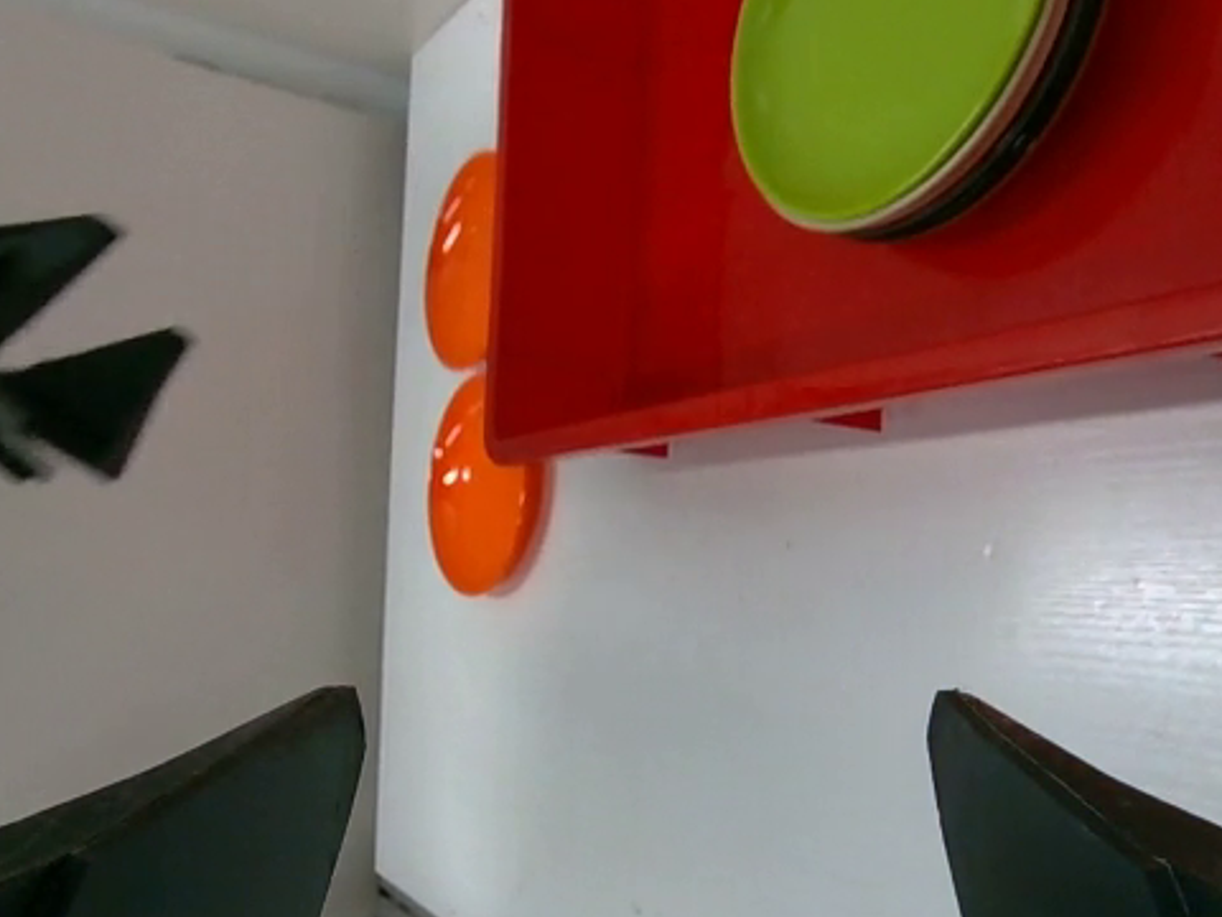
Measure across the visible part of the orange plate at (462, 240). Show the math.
Real size ≈ 14.5 cm
Edges: (455, 368), (464, 164)
Apparent size = √((464 - 455)² + (368 - 164)²) = 204 px
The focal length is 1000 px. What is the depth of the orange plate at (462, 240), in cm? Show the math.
Distance = focal length · real size / apparent size = 1000 · 14.5 / 204 = 71.1 cm
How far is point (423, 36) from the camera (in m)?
0.824
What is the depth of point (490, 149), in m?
0.713
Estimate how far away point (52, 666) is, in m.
0.759
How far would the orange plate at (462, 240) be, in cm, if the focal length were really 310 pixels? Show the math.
Distance = focal length · real size / apparent size = 310 · 14.5 / 204 = 22.0 cm
